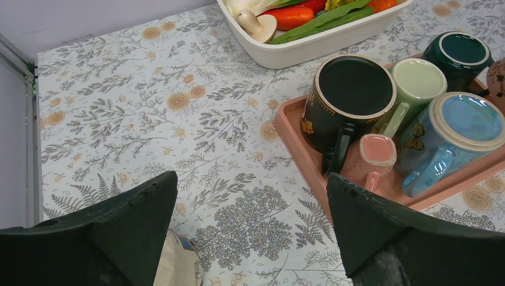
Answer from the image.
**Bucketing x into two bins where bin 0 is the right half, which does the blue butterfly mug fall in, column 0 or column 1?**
Column 0.

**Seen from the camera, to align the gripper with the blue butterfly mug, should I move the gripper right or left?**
Right.

